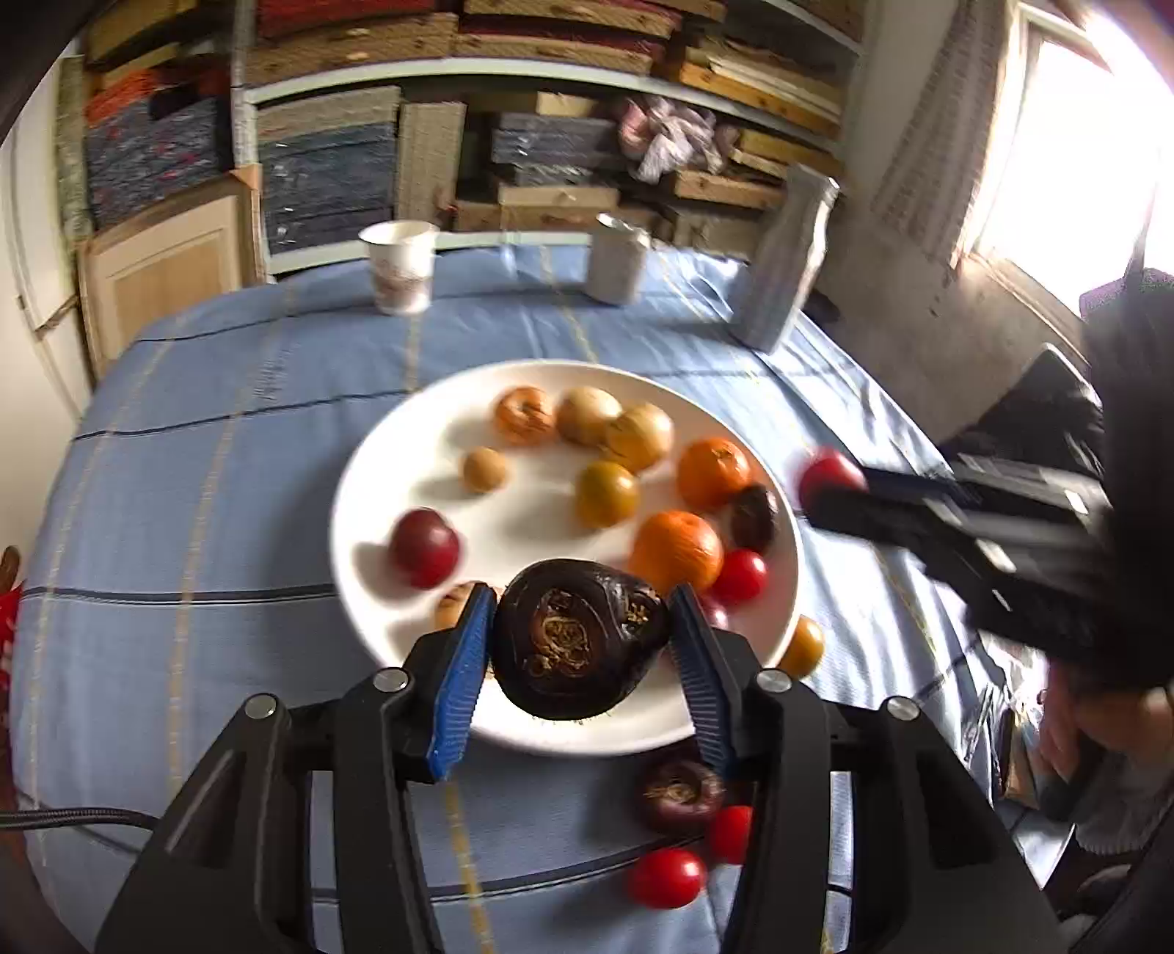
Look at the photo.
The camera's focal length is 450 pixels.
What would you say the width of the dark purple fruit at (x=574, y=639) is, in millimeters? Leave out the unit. 41
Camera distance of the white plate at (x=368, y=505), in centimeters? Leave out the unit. 22.2
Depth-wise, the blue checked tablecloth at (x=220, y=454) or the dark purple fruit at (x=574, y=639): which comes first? dark purple fruit
